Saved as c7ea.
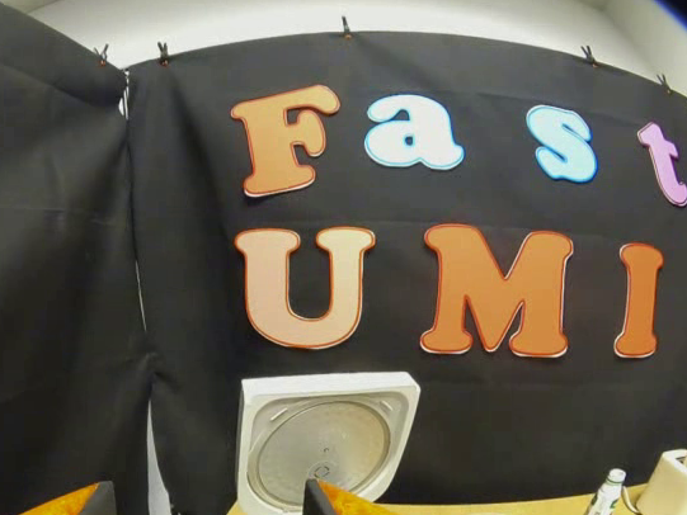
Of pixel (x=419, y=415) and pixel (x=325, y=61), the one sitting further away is pixel (x=325, y=61).
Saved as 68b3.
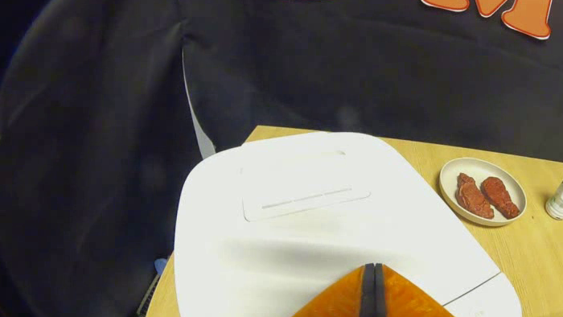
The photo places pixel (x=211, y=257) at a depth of 0.190 meters.
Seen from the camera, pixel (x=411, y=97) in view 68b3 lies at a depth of 0.545 meters.
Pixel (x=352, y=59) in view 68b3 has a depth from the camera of 0.545 meters.
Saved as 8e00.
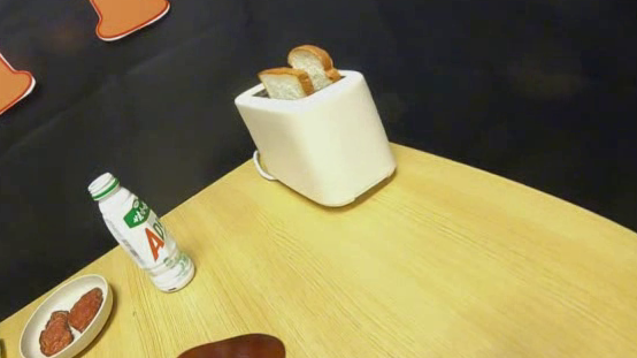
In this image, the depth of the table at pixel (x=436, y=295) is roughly 0.306 meters.
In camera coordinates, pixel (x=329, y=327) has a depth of 0.314 meters.
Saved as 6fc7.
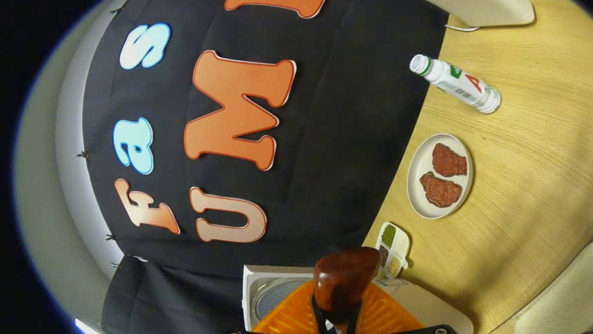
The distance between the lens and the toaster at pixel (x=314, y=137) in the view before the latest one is 0.408 meters.
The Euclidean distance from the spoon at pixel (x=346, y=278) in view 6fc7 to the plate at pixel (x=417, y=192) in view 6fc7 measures 0.500 meters.
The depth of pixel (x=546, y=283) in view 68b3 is 0.205 meters.
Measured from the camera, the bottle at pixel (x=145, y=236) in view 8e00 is 0.399 meters away.
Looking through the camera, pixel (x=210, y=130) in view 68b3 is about 0.934 meters away.
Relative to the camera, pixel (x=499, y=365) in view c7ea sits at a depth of 0.828 meters.
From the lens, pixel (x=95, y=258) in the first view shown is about 0.795 meters away.
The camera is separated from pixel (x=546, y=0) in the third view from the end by 0.222 meters.
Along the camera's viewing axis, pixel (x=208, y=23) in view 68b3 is 0.646 meters out.
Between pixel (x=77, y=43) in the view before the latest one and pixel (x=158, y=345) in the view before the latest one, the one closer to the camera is pixel (x=158, y=345) in the view before the latest one.
